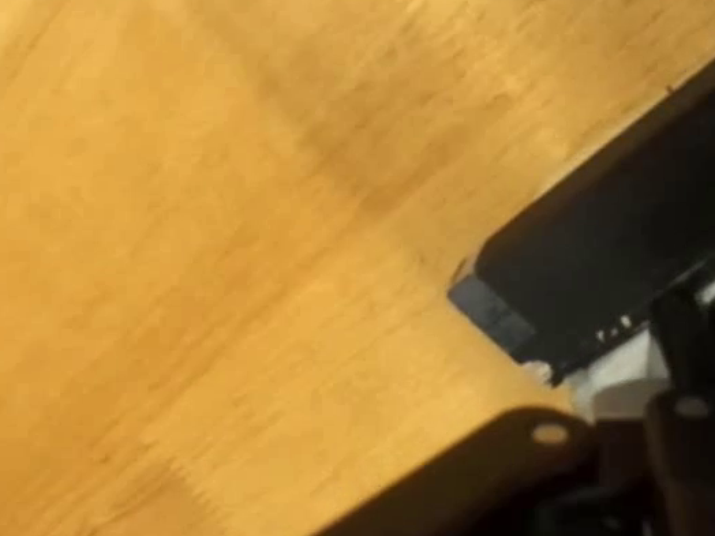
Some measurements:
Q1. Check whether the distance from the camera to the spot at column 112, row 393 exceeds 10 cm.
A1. yes

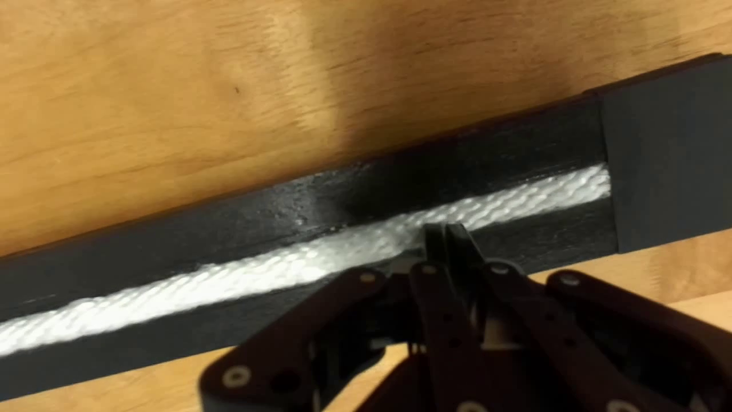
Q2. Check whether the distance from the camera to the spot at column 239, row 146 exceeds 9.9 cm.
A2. yes

